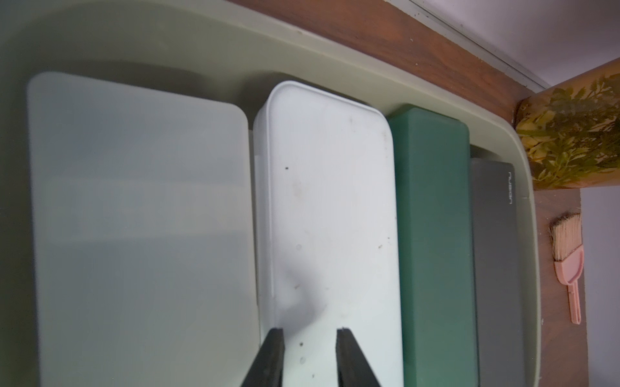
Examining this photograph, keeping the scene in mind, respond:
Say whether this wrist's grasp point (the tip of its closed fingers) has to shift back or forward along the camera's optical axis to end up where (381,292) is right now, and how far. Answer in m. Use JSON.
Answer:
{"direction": "forward", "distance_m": 0.039}

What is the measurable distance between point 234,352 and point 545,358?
0.548 metres

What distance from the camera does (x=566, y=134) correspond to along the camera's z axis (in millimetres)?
297

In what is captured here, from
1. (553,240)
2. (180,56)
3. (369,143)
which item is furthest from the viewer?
(553,240)

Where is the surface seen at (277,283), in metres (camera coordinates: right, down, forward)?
(-0.016, 0.036, 0.105)

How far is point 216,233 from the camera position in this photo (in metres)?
0.100

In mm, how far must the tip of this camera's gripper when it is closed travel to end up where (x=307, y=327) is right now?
17

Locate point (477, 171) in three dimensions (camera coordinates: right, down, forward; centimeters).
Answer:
(14.1, -2.6, 18.3)

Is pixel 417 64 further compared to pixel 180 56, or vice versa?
pixel 417 64

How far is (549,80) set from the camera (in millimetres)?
370

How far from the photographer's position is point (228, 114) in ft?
0.349

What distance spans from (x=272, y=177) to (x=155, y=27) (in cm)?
7.3

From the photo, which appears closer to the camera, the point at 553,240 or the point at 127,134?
the point at 127,134

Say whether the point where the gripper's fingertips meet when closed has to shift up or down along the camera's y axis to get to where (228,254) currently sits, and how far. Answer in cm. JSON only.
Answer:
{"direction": "up", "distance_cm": 2.8}

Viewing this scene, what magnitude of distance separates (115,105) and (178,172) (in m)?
0.032

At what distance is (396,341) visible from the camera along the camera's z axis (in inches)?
5.32

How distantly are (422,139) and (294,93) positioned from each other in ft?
0.312

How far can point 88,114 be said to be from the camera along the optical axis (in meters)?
0.082

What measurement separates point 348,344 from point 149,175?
0.332 ft

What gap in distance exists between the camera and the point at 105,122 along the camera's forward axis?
84mm

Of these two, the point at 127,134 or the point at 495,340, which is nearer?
the point at 127,134

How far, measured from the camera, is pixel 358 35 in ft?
0.668

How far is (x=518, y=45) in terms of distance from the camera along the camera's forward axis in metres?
0.318

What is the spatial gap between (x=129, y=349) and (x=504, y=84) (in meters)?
0.493

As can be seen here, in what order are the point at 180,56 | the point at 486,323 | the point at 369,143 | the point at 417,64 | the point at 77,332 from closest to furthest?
1. the point at 77,332
2. the point at 180,56
3. the point at 369,143
4. the point at 486,323
5. the point at 417,64

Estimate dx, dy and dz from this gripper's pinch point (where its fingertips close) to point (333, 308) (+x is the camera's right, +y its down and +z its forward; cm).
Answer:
(1.3, 0.3, 2.3)

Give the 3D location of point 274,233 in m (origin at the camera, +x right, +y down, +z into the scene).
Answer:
(-0.018, 0.014, 0.107)
